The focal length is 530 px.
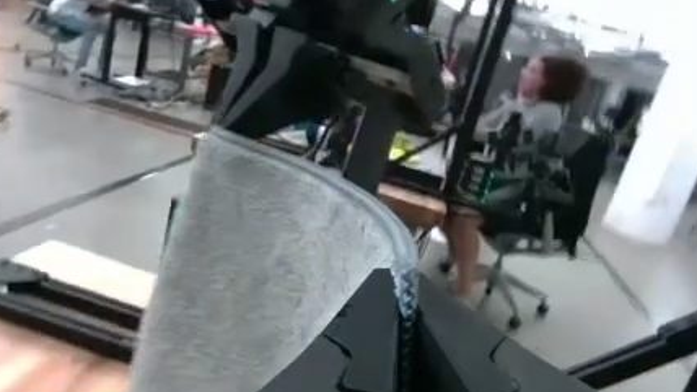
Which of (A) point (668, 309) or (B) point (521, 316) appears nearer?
(B) point (521, 316)

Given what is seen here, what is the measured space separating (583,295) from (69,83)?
190.96 inches

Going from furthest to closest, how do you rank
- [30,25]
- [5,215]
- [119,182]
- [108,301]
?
1. [30,25]
2. [119,182]
3. [5,215]
4. [108,301]

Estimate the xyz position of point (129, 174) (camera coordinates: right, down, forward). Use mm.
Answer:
(-1422, -137, 3445)

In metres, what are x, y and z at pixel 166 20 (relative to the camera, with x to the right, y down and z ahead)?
(-1.761, -1.707, 5.156)

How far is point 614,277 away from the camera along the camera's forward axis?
152.28 inches

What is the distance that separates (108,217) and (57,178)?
0.568 m

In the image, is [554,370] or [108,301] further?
[108,301]

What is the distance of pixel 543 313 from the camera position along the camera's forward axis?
2.963 m

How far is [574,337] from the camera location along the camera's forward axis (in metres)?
2.777

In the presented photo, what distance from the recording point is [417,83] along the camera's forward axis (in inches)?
11.97

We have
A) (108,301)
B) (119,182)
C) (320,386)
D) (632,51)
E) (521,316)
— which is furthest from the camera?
(632,51)

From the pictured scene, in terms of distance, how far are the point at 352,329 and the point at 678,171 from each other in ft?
17.089

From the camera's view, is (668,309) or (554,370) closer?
(554,370)

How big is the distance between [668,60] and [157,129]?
14.482 ft

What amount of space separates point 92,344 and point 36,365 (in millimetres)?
54

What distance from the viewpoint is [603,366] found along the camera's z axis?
1.535ft

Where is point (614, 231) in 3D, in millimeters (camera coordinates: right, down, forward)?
(2480, 333, 4846)

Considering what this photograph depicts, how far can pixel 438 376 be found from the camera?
73 mm

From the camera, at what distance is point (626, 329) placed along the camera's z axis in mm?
3048

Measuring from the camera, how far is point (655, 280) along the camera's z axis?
3.950m

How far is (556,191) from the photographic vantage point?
1.471 metres

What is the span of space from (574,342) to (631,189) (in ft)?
8.062
